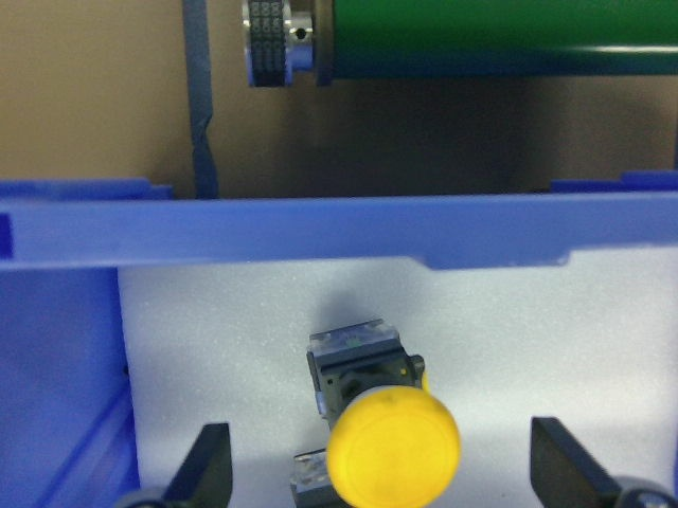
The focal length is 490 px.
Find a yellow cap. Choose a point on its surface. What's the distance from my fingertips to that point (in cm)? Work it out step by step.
Where the fingertips would meet: pixel (377, 431), depth ≈ 16.0 cm
Yellow cap: pixel (394, 447), depth ≈ 14.1 cm
Ahead = object depth - fingertip depth = 14.1 - 16.0 = -1.9 cm
Right of the fingertips ≈ 0.4 cm
Down from the fingertips ≈ -0.2 cm
Distance = sqrt(ahead^2 + right^2 + down^2) = sqrt((-1.9)^2 + 0.4^2 + (-0.2)^2) = 2.0 cm
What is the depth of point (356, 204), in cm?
9.3
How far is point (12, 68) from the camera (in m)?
0.205
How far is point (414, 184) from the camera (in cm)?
23.4
